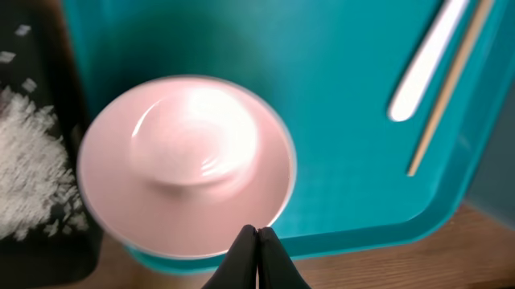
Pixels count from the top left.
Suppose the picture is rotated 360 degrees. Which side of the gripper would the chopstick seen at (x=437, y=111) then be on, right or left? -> Right
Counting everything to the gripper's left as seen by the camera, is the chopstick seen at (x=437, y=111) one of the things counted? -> No
